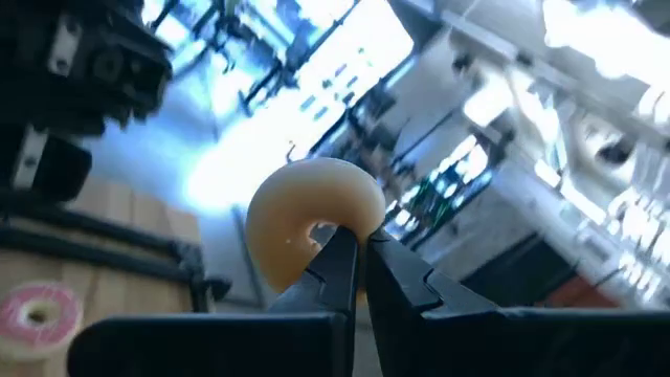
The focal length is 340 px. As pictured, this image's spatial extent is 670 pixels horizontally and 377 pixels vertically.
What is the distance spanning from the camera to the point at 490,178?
4.116 metres

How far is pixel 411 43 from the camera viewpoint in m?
4.321

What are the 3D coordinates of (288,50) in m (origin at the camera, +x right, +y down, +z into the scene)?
(-0.585, -1.799, 4.464)

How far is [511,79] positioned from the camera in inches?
148.53

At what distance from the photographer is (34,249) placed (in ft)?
1.376

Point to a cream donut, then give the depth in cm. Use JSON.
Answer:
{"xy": [312, 214], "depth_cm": 10.8}

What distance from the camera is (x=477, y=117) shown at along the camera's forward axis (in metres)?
4.157

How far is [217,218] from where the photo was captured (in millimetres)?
2469

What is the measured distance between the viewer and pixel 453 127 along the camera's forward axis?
419.4 cm

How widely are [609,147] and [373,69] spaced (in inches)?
107.10

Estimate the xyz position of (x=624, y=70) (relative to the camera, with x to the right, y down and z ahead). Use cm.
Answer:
(208.5, -83.4, 240.3)

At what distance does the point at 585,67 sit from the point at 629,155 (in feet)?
3.308

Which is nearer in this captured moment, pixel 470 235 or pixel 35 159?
pixel 35 159

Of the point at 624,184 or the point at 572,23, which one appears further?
the point at 624,184

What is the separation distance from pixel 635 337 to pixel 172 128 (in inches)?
126.26

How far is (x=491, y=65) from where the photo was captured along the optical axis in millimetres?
3991

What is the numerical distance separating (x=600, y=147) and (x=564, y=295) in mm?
1538

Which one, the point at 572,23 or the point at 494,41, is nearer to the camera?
the point at 572,23
